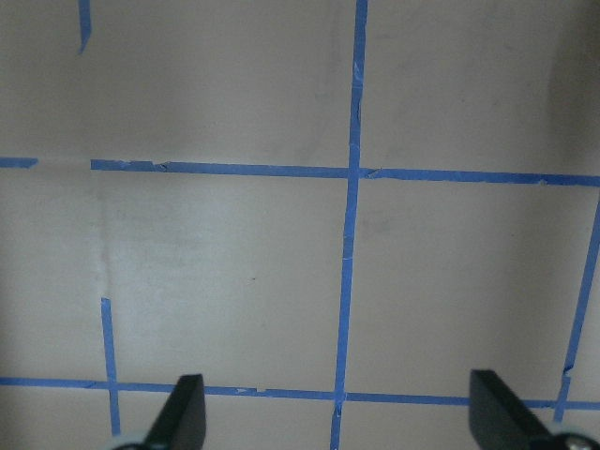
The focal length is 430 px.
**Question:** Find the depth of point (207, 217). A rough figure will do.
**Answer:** It's 42 centimetres away.

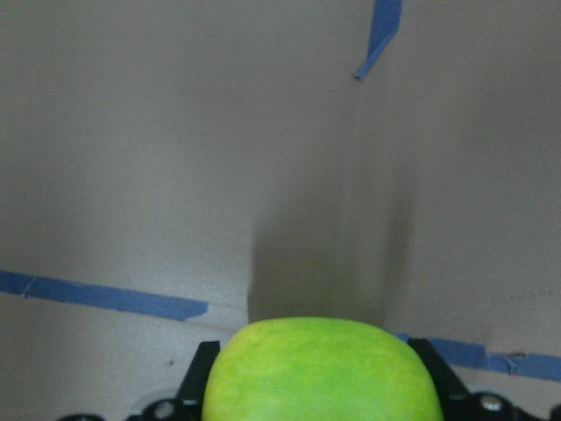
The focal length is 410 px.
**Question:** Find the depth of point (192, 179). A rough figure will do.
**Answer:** It's 16 centimetres away.

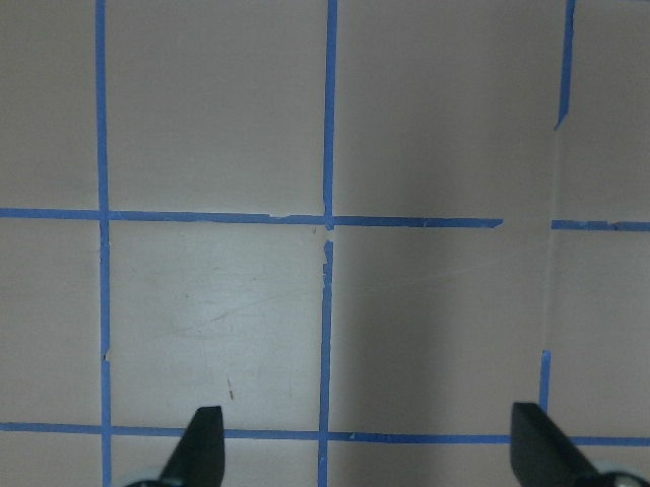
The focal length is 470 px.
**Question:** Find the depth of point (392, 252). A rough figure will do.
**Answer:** It's 50 centimetres away.

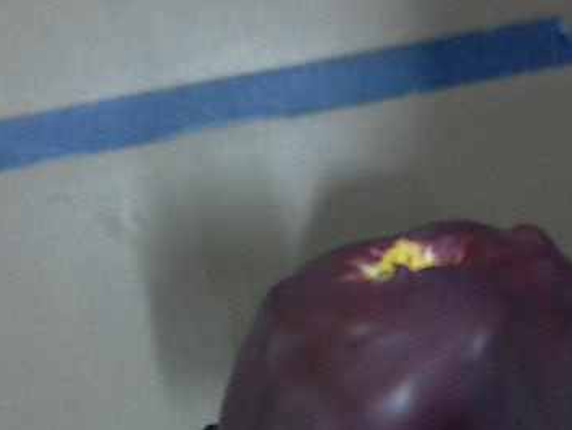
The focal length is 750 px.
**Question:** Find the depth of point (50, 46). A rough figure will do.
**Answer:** It's 16 centimetres away.

